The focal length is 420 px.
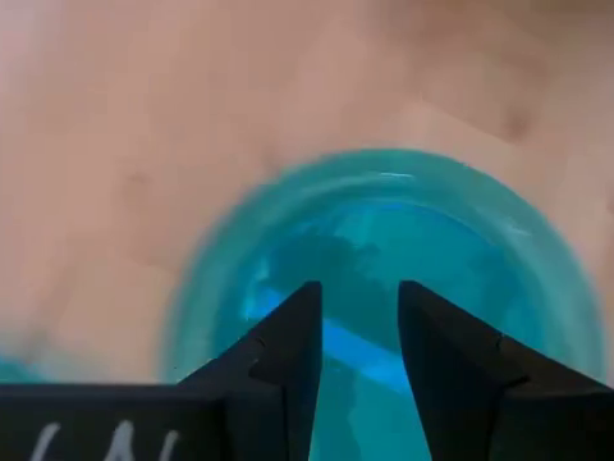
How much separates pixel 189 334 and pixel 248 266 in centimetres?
3.2

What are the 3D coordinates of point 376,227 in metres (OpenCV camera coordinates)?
(0.025, -0.001, 0.150)

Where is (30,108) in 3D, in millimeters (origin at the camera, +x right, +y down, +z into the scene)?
(-101, -44, 154)

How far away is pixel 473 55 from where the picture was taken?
6.24 inches

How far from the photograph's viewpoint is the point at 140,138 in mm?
154

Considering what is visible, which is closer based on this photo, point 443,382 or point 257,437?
point 257,437

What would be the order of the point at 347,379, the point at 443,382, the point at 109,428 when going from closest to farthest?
the point at 109,428 → the point at 443,382 → the point at 347,379

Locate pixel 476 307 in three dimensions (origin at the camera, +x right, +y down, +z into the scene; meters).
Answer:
(0.062, 0.028, 0.148)

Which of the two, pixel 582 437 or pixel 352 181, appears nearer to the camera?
pixel 582 437

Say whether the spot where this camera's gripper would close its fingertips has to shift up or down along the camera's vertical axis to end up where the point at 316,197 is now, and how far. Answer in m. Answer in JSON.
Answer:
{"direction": "up", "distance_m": 0.032}

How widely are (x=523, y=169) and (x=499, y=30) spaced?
0.056 meters

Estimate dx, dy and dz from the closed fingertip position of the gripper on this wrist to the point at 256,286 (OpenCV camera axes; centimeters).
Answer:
(-3.2, 0.0, 4.0)

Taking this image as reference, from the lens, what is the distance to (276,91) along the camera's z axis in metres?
0.156

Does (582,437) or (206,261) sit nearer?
(582,437)

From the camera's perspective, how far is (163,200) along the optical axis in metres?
0.152

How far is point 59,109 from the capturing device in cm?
15.4

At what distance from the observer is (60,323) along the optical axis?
0.148m

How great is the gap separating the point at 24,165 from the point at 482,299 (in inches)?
6.81

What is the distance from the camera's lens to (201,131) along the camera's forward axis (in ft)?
0.507

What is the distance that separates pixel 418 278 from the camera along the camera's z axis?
149mm

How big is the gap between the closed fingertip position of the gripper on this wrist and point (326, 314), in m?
0.040

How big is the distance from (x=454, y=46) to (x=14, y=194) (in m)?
0.172

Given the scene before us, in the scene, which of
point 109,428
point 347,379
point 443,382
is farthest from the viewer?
point 347,379

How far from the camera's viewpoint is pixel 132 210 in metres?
0.152

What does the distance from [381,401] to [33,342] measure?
0.124 m

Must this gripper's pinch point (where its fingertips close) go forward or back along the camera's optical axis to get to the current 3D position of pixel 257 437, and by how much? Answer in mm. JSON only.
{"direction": "back", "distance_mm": 64}

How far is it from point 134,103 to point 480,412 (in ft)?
0.490
